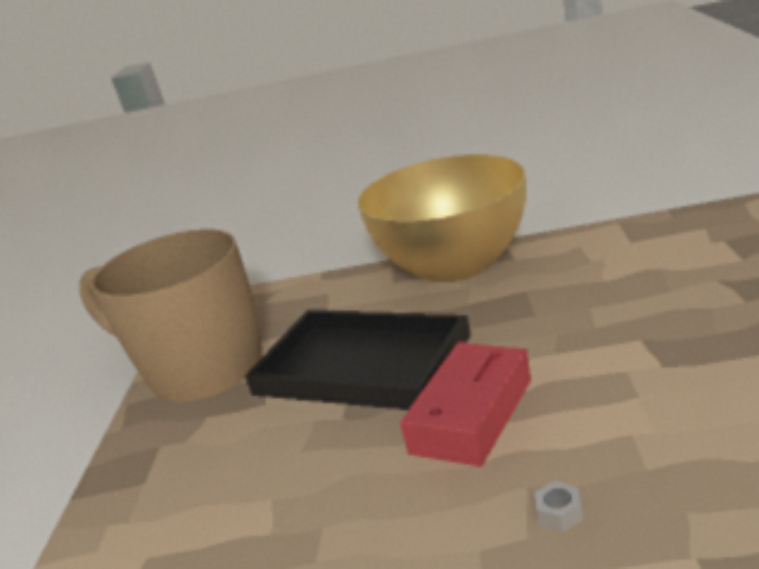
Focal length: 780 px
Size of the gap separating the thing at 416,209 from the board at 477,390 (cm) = 7.6 cm
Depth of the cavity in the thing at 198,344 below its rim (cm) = 6.5 cm
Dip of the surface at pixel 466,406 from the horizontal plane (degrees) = 0 deg
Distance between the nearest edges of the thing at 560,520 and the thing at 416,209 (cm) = 17.4 cm
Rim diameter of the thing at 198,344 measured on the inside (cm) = 7.2 cm
